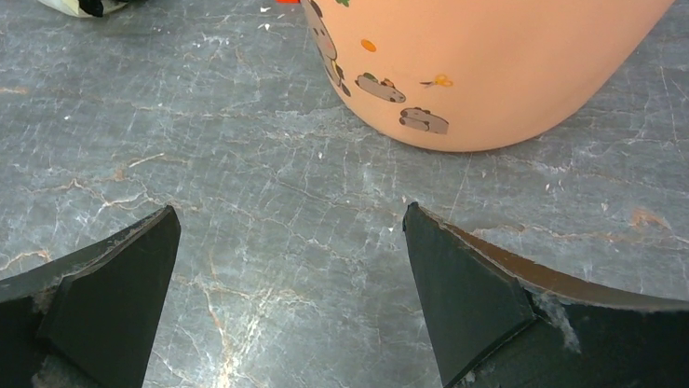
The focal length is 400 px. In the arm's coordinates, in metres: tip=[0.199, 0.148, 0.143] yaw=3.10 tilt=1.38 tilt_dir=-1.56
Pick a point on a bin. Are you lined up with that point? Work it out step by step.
Bin: pixel (507, 28)
Going straight down, the gripper lands at: (341, 289)
Gap right in the image ~ 0.092 m
Gap up in the image ~ 0.074 m
Image right, in the arm's axes = (cos(yaw), sin(yaw)) = (cos(3.10), sin(3.10)) = (-0.999, 0.042)
Image up, in the arm's axes = (-sin(yaw), cos(yaw)) = (-0.042, -0.999)
Move = gap right * image right + gap up * image up = 0.092 * (-0.999, 0.042) + 0.074 * (-0.042, -0.999) = (-0.095, -0.070) m
Goal = tip + move = (0.199, 0.148) + (-0.095, -0.070) = (0.104, 0.078) m
Distance to move = sqrt((-0.095)**2 + (-0.070)**2) = 0.118 m
Lined up (within 0.02 m)? 0.118 >= 0.02, so no
